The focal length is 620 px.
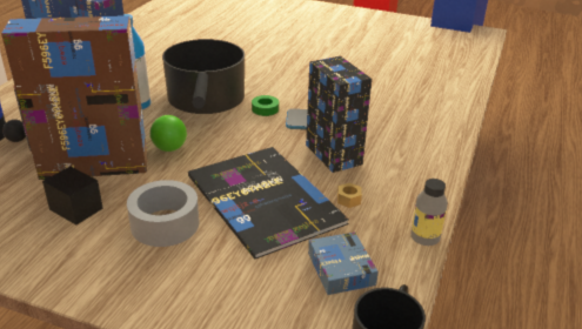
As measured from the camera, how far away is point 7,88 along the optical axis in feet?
4.398

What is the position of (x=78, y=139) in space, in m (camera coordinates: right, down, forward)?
(-0.354, -0.042, 1.028)

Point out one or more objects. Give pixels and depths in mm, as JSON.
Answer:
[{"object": "mug", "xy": [389, 322], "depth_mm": 776}, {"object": "box", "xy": [342, 263], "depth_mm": 860}, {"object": "pot", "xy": [219, 82], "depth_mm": 1236}, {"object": "nut", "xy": [349, 195], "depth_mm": 1009}]

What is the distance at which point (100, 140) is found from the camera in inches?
40.76

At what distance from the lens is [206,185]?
1.042m

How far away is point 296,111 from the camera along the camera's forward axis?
1271mm

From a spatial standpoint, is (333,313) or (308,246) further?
(308,246)

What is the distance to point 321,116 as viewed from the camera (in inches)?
42.77

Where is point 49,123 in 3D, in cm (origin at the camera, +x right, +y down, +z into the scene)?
(-39.1, -6.6, 100.5)

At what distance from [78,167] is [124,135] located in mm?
102

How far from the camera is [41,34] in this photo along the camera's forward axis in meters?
0.924

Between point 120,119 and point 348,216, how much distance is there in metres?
0.407

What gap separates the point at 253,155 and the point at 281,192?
12.3 cm

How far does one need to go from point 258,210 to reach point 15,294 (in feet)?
1.211

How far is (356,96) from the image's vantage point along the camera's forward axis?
103.3cm

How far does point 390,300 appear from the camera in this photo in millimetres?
755
